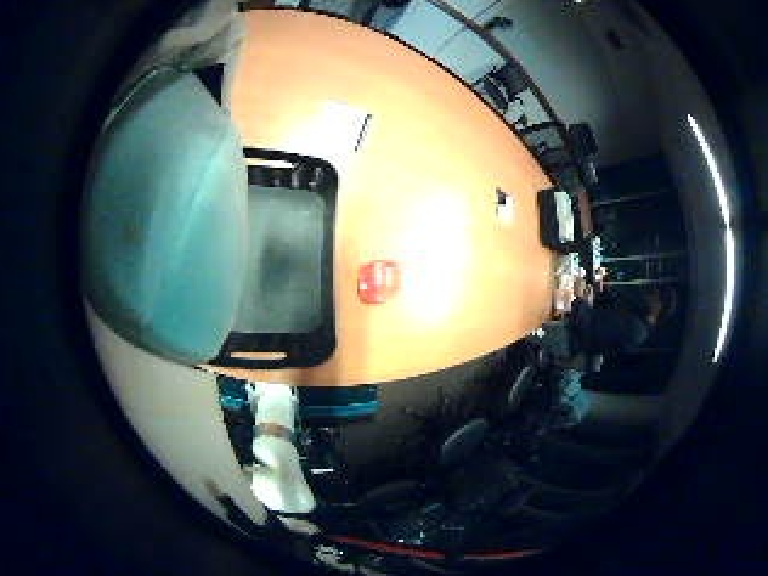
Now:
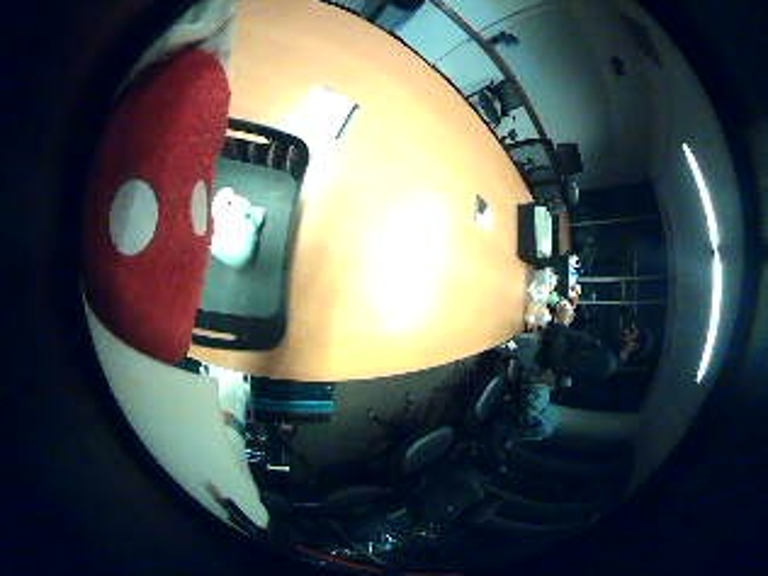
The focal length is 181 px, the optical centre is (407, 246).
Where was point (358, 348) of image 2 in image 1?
[396, 350]
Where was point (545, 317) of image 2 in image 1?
[572, 302]
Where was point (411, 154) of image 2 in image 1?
[428, 156]
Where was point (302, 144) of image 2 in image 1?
[329, 166]
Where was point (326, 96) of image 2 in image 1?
[340, 110]
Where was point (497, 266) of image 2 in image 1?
[521, 256]
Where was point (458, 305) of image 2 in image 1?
[487, 299]
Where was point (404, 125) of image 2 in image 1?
[417, 128]
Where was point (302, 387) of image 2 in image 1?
[345, 392]
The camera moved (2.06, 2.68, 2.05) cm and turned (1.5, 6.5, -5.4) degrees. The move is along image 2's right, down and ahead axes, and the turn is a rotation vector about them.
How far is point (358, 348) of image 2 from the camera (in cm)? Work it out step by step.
Match in image 1: (396, 350)
Lens distortion: too large to triangulate
Depth: about 44.5 cm
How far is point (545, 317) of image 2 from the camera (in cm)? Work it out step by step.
Match in image 1: (572, 302)
Lens distortion: too large to triangulate
Depth: about 112.4 cm
